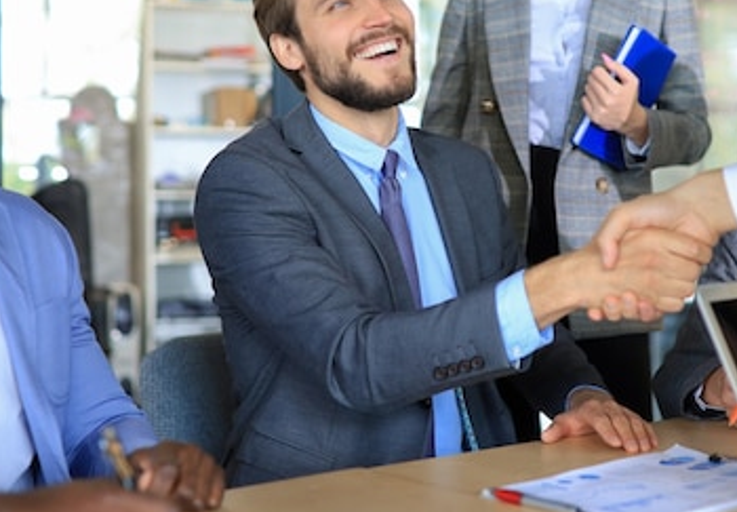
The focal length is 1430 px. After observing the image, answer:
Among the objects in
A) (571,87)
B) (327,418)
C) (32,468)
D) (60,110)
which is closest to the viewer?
(32,468)

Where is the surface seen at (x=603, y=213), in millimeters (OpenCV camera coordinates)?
(548, -97, 3311)

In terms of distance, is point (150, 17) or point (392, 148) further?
point (150, 17)

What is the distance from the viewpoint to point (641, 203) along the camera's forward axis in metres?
2.00

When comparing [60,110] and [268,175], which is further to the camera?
[60,110]

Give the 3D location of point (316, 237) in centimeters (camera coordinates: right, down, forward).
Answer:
(-9, -3, 242)

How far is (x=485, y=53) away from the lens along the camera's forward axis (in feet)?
11.7

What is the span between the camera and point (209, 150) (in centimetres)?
675

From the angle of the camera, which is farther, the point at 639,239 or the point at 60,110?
the point at 60,110

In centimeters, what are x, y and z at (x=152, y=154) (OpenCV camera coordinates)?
(-98, -46, 661)

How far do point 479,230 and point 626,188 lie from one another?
798mm

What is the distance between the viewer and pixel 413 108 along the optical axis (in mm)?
6018

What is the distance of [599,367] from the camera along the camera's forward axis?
3393mm

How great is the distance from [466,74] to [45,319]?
1.87 meters

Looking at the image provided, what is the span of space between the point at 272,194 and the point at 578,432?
65cm

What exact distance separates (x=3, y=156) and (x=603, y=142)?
292cm

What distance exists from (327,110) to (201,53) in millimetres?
4107

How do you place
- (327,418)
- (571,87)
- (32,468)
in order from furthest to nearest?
(571,87), (327,418), (32,468)

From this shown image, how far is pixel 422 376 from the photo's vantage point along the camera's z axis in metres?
2.04

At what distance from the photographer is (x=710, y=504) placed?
162 centimetres

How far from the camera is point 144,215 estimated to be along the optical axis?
6527 millimetres

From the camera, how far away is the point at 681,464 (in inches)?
74.6

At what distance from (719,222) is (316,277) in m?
0.65
